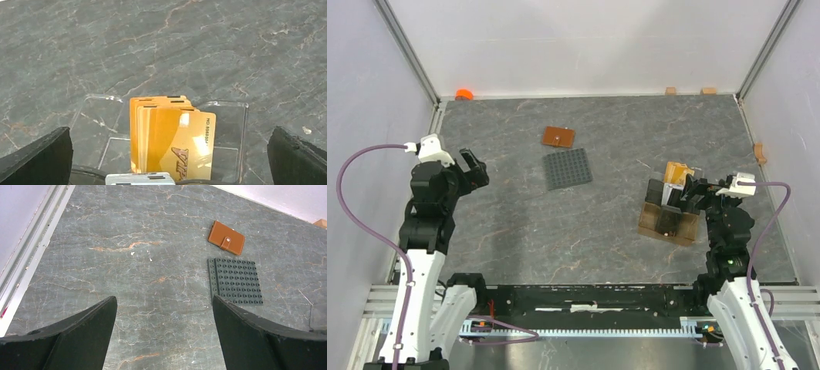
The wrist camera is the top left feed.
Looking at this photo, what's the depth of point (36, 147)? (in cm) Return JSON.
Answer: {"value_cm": 11.7}
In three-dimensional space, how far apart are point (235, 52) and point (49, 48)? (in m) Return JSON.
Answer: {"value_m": 0.271}
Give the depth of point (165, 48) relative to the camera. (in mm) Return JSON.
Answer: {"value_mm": 454}
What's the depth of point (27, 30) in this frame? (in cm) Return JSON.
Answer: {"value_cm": 54.5}
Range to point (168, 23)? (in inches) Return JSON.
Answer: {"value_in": 19.1}
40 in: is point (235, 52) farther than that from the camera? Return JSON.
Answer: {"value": false}
